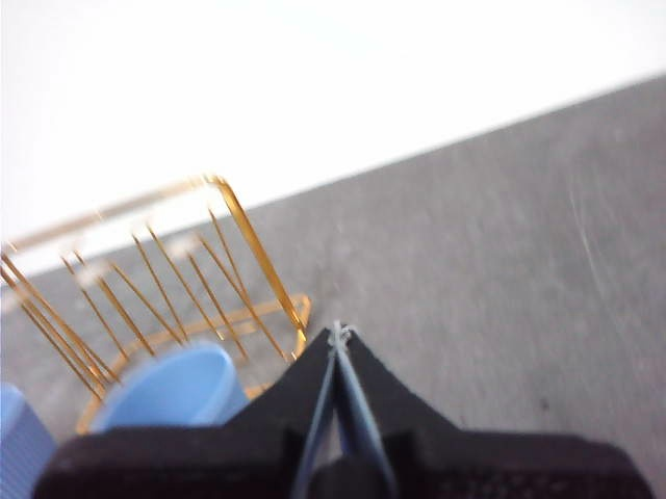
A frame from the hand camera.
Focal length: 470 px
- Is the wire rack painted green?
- No, it's gold
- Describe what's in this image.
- A gold wire rack and light blue cup-like items sit on a dark grey surface, with dark gripper fingers at the bottom and a bright white background.
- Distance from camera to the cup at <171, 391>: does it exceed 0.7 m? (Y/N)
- N.
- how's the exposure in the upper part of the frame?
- Overexposed, blown out to white
